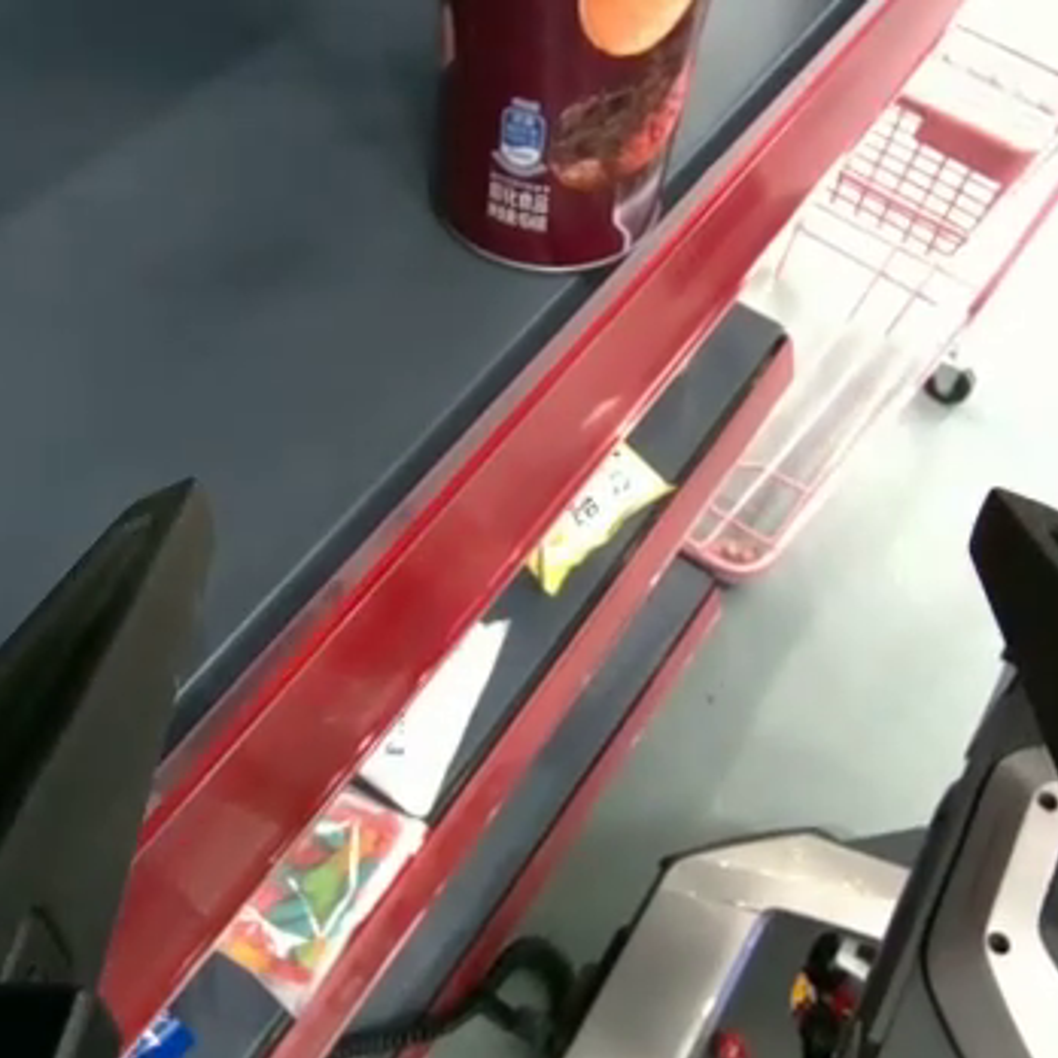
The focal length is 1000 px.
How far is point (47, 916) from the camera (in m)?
0.085
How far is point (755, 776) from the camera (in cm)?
123.1
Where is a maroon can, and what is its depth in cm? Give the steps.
Pixel: (563, 101)
Edge pixels: (441, 129), (668, 137)
Span in pixels = sqrt((668 - 441)**2 + (137 - 129)**2) = 227 px
Actual span ~ 6.0 cm
Depth = focal length * actual span / span in pixels = 1000 * 6.0 / 227 = 26.4 cm
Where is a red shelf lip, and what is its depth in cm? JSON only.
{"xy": [299, 719], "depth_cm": 22.1}
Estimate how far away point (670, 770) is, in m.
1.214
